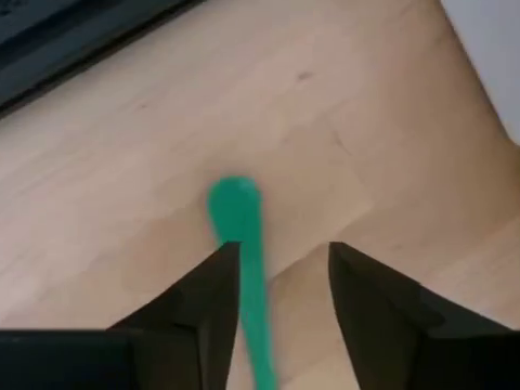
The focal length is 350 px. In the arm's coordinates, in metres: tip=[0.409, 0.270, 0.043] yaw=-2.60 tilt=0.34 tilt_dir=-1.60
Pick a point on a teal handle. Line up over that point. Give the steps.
Teal handle: pixel (234, 195)
Going straight down, the gripper lands at: (264, 237)
Offset right in the picture ≈ -0.012 m
Offset up in the picture ≈ 0.018 m
Picture right, in the arm's axes = (cos(yaw), sin(yaw)) = (cos(-2.60), sin(-2.60)) = (-0.857, -0.516)
Picture up, in the arm's axes = (-sin(yaw), cos(yaw)) = (0.516, -0.857)
Move = offset right × picture right + offset up × picture up = -0.012 × (-0.857, -0.516) + 0.018 × (0.516, -0.857) = (0.020, -0.009) m
New position = tip + move = (0.409, 0.270) + (0.020, -0.009) = (0.429, 0.261) m
Distance to move = √(0.020² + (-0.009)²) = 0.022 m
Lined up before the move (within 0.02 m)? 0.022 ≥ 0.02, so no
